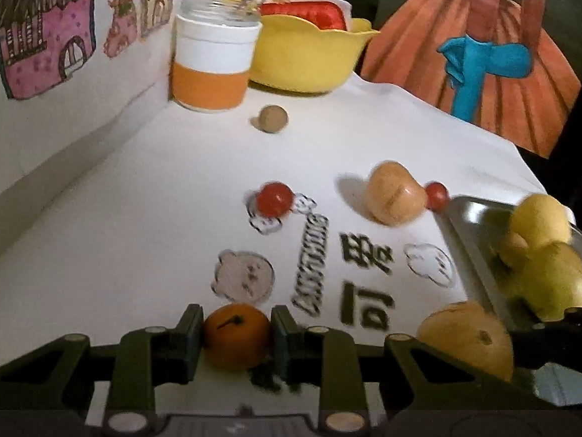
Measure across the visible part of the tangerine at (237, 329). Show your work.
Actual size ≈ 2.9 cm
Opposite edges: (237, 302), (237, 373)
Size in the image = 373 - 302 = 71 px
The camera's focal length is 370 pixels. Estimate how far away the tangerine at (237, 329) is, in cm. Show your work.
Depth = focal length · actual size / size in the image = 370 · 2.9 / 71 = 15.1 cm
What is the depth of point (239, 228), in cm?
23.1
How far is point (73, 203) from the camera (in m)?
0.222
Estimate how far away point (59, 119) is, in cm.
19.4
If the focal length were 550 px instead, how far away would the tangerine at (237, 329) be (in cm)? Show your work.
Depth = focal length · actual size / size in the image = 550 · 2.9 / 71 = 22.5 cm
